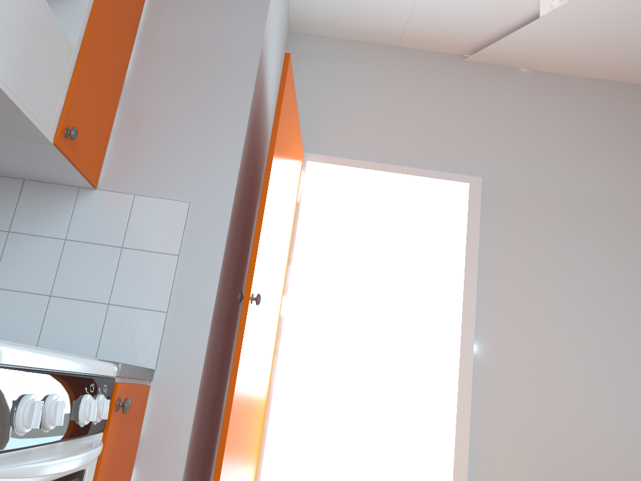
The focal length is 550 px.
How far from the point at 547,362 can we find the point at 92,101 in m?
2.29

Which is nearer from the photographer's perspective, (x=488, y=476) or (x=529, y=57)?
(x=488, y=476)

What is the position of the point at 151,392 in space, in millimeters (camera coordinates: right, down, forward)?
(-462, 480, 1686)

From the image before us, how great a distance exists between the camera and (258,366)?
2.12m

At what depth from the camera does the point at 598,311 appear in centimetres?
273

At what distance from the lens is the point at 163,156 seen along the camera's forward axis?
190 cm

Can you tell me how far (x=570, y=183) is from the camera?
2917 mm

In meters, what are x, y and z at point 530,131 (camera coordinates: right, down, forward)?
(1.22, -0.55, 3.00)

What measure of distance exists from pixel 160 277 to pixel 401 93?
1841mm

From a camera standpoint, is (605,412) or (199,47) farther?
(605,412)

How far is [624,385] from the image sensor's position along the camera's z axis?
8.65ft

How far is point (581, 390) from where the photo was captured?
262 cm

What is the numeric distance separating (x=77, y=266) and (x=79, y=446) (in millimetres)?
761

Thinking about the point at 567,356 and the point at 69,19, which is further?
the point at 567,356

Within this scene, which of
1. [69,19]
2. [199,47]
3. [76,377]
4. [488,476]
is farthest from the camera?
[488,476]

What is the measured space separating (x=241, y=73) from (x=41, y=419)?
4.65ft

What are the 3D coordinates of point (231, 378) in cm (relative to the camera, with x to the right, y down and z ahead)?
(-22, 44, 169)

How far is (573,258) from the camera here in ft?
9.20

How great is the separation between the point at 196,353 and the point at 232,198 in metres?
0.52

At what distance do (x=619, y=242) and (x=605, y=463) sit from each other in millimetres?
1072

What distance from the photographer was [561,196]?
2.90 meters

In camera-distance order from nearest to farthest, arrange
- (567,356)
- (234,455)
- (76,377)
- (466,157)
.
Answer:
1. (76,377)
2. (234,455)
3. (567,356)
4. (466,157)

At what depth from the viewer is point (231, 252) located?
2.01 metres
